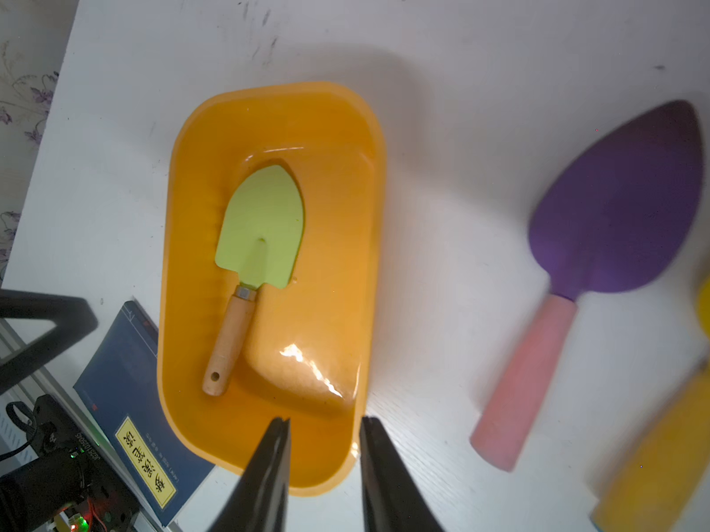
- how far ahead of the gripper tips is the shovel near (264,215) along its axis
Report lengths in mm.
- 185 mm
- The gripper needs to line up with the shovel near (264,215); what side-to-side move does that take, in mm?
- left: 46 mm
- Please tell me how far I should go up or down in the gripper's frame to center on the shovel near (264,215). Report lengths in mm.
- up: 9 mm
